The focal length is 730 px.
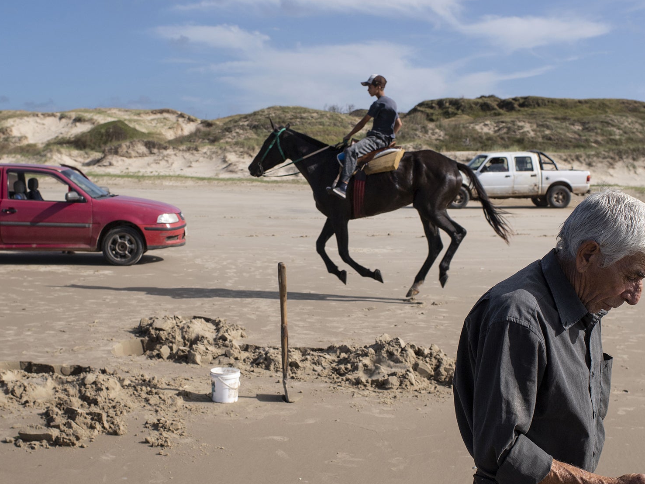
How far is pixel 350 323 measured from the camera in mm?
8708

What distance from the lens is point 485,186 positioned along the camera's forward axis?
26.0 m

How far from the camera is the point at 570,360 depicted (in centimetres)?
213

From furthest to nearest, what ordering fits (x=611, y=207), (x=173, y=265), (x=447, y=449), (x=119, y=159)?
1. (x=119, y=159)
2. (x=173, y=265)
3. (x=447, y=449)
4. (x=611, y=207)

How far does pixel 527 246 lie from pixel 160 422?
12071 mm

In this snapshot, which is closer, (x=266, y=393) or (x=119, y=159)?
(x=266, y=393)

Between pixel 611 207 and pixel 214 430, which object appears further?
pixel 214 430

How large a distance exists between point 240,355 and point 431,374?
74.9 inches

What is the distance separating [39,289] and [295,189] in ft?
74.6

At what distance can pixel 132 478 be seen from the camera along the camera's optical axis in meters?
4.55

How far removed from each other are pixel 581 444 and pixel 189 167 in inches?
1743

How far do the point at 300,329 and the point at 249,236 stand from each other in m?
8.77

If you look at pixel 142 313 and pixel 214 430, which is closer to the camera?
pixel 214 430

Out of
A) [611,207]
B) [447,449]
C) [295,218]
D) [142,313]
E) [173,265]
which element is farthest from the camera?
[295,218]

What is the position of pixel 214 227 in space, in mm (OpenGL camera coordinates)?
(-2739, 365, -18747)

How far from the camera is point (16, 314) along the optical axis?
8.92m

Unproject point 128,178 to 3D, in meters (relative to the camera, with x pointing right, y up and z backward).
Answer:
(-9.39, 3.04, -35.88)

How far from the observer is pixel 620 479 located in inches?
82.0

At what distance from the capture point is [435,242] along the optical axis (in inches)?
430

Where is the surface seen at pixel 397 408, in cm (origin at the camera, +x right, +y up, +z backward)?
(60, -134, -583)

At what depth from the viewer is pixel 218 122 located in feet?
229

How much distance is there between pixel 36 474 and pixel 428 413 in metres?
2.86

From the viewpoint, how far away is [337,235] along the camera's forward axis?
10.9 metres
